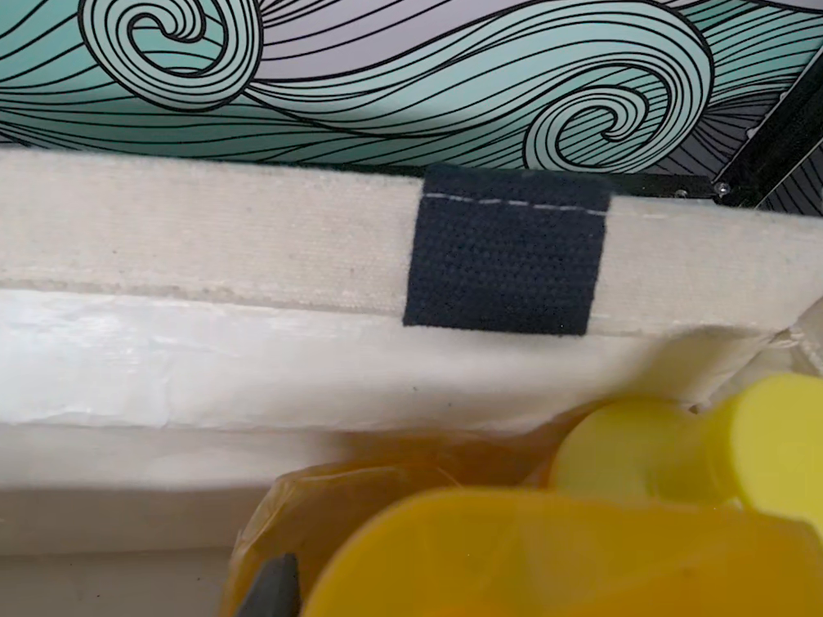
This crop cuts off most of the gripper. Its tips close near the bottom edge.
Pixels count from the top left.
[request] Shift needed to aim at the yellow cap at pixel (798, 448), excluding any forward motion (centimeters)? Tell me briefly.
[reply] Move 7 cm right and 2 cm up.
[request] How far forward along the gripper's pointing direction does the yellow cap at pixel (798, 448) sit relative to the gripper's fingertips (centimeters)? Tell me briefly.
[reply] 1 cm ahead.
